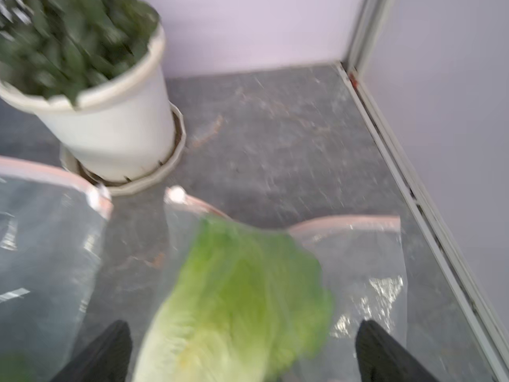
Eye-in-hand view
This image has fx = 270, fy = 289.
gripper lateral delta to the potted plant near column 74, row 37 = 5.4 inches to the left
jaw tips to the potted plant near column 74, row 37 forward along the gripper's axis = 7.0 inches
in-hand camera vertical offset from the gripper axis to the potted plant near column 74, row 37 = 3.6 inches up
